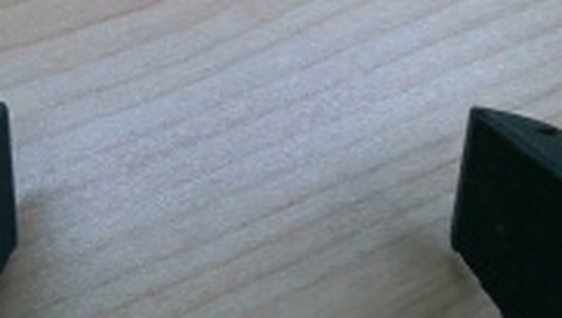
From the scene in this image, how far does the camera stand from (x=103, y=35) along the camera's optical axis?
12.4 centimetres

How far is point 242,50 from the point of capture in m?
0.129

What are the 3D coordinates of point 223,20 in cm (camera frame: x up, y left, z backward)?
(2.7, 1.1, -13.1)

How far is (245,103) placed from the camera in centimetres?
12.4

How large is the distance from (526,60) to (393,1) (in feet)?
0.092

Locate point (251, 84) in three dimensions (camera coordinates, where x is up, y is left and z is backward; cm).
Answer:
(1.4, 0.6, -12.6)

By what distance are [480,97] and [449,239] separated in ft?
0.100

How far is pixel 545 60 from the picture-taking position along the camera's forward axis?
141mm

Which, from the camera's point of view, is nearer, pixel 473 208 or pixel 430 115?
pixel 473 208

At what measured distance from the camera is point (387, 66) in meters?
0.133

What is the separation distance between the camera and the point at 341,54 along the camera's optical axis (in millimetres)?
132

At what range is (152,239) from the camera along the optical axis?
11.1cm

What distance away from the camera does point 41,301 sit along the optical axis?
0.340ft

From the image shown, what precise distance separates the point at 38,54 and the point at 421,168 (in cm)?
7.3

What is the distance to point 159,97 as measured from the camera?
12.2 cm

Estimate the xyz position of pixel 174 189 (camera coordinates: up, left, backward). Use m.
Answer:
(-0.005, 0.019, -0.115)

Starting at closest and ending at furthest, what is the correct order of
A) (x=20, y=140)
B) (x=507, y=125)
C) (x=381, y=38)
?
(x=507, y=125), (x=20, y=140), (x=381, y=38)

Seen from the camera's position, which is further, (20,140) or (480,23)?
(480,23)

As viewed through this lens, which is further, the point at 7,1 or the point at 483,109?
the point at 7,1

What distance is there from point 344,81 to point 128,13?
0.143ft

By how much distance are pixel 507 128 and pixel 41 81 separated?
7.8 centimetres

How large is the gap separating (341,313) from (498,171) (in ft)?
0.119

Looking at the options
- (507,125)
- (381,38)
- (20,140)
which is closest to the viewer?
(507,125)
